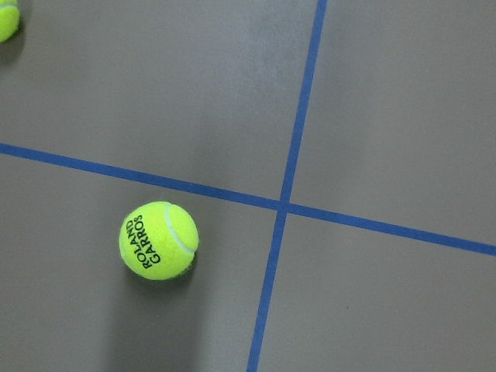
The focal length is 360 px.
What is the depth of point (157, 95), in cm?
36.9
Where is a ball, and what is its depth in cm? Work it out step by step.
Position in the image: (159, 232)
Opposite edges: (119, 240), (198, 240)
Span in pixels = 198 - 119 = 79 px
Actual span: about 6.7 cm
Distance = focal length * actual span / span in pixels = 360 * 6.7 / 79 = 30.5 cm
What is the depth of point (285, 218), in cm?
36.3
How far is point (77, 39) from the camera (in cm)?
37.1
